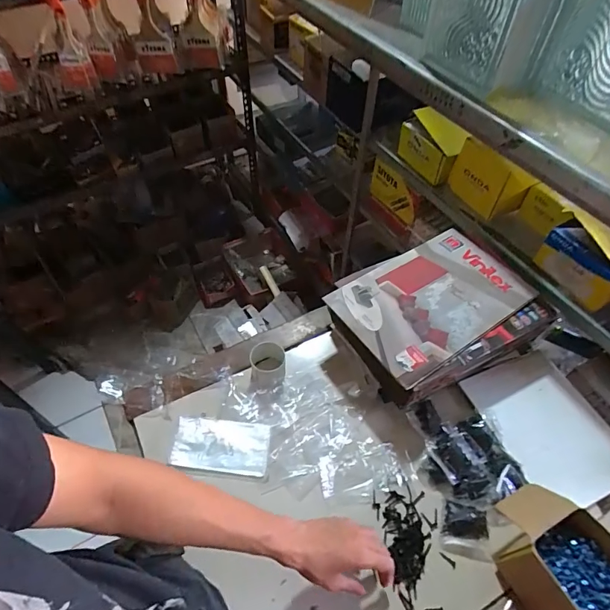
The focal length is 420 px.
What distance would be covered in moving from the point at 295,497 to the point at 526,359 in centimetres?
48.9

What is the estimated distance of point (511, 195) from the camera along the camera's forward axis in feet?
2.84

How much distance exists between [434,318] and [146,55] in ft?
3.67

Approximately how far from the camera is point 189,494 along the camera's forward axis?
0.40 meters

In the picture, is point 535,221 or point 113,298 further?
point 113,298

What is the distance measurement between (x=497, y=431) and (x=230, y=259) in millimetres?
1354

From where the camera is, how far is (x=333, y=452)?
67.2 cm

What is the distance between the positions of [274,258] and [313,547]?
146.1 centimetres

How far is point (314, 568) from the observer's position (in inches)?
19.18

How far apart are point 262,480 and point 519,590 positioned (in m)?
0.38

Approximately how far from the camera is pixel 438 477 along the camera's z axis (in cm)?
64.7

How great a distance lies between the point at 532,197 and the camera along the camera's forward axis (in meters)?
0.90

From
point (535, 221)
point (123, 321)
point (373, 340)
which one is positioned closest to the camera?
point (373, 340)

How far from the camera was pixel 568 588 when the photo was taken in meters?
0.53

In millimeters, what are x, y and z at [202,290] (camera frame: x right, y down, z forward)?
(-441, -63, 1815)

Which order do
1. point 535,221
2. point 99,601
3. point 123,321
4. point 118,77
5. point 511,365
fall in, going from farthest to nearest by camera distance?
point 123,321 → point 118,77 → point 535,221 → point 511,365 → point 99,601

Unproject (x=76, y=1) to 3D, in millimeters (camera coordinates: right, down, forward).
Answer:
(-583, -773, 1076)

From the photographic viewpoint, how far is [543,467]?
0.66m

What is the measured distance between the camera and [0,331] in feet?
5.17

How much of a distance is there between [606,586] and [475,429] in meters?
0.24

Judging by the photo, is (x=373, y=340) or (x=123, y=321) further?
(x=123, y=321)

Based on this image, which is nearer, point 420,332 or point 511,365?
point 420,332

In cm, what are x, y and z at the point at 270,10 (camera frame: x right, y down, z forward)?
(-10.7, -90.9, 130.0)
